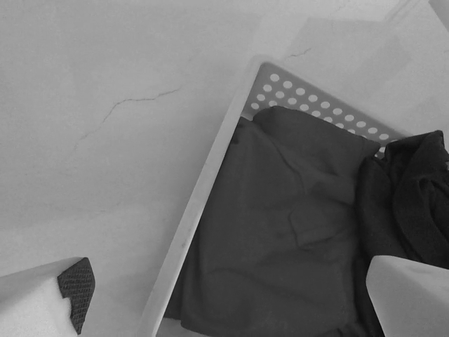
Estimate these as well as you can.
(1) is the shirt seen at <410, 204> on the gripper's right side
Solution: Yes.
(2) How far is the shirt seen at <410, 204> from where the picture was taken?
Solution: 24.1 centimeters.
